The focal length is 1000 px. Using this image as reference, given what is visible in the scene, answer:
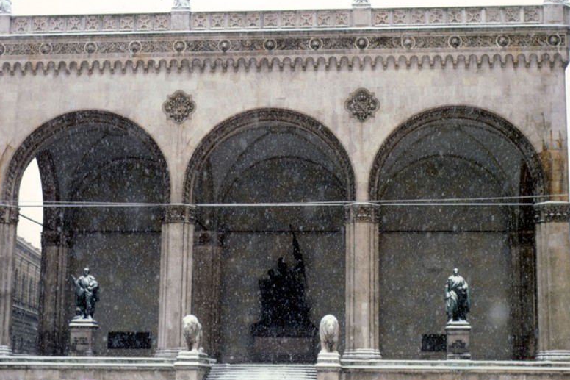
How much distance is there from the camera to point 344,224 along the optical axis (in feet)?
111

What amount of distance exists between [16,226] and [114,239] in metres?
5.21

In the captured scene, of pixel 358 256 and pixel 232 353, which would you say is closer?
pixel 358 256

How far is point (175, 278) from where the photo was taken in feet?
102

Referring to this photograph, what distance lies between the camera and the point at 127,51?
3229 centimetres

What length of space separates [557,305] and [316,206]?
35.2 ft

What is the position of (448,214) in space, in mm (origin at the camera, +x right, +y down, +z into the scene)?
(5992, 889, 36609)

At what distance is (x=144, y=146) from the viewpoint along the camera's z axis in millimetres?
36560

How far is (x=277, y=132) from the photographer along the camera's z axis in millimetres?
35664

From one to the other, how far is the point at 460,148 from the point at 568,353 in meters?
9.33

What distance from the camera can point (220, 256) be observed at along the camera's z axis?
36879 millimetres

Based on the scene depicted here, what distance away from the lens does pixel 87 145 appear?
119 ft

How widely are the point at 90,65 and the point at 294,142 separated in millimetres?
8190

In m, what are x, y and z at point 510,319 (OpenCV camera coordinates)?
(7.99, 4.57, 35.33)

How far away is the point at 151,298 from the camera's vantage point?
1451 inches

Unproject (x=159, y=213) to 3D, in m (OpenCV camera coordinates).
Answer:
(-4.65, 0.87, 36.99)

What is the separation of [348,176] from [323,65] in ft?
11.9

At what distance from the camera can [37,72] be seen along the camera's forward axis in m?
32.6

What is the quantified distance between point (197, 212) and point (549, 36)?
13.3 m
